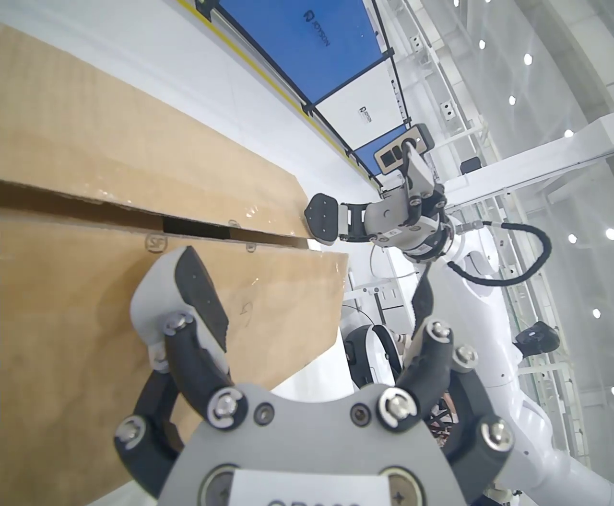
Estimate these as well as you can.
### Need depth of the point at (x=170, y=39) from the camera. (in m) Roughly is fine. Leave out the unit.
1.29

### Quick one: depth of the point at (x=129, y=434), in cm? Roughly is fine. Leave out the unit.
6

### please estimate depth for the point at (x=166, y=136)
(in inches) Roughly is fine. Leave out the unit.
6

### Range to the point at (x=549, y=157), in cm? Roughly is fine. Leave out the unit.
338

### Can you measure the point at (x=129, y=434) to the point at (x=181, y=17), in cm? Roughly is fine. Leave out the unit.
231

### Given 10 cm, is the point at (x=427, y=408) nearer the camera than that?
Yes.

